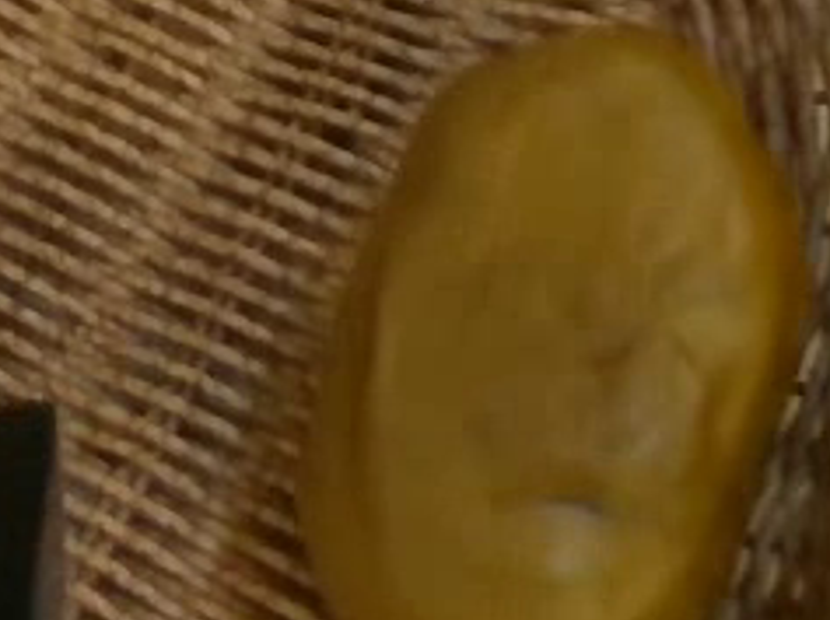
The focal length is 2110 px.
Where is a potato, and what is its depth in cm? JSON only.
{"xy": [572, 313], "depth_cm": 25.1}
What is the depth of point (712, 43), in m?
0.326
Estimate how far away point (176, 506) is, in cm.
30.5
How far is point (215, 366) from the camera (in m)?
0.313
